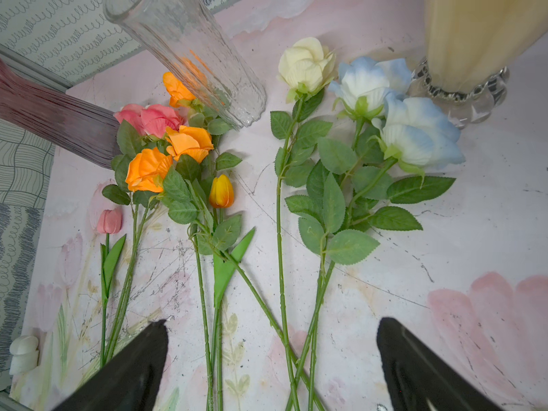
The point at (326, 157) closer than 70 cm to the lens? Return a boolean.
true
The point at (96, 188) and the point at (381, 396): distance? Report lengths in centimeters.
59.7 cm
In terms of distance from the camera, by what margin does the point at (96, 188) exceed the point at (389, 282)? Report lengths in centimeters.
24.3 cm
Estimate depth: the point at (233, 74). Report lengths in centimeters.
27.9 cm
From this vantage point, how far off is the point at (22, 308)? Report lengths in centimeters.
55.6 cm
